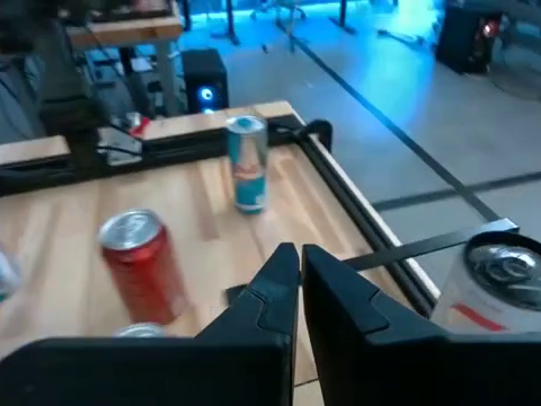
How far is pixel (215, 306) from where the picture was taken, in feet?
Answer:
1.4 feet
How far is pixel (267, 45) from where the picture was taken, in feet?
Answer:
12.9 feet
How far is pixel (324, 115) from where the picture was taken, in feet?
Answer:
8.5 feet
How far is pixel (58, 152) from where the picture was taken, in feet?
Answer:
2.3 feet
